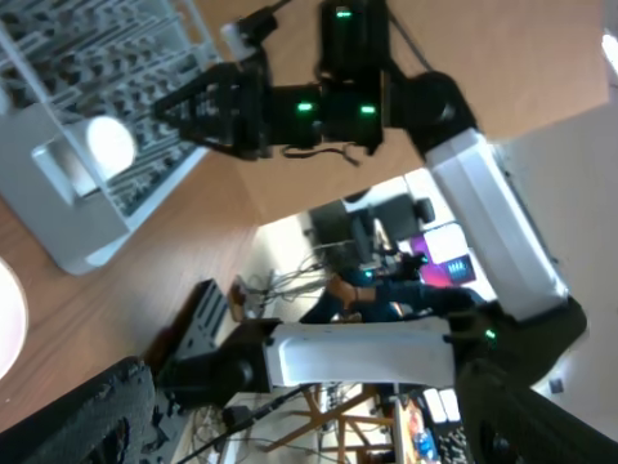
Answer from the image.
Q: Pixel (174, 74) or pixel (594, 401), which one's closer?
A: pixel (174, 74)
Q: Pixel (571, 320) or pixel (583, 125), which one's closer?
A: pixel (571, 320)
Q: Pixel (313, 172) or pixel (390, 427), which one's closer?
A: pixel (313, 172)
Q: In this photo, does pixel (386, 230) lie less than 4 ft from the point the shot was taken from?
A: no
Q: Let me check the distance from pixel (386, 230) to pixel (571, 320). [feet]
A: 9.1 ft
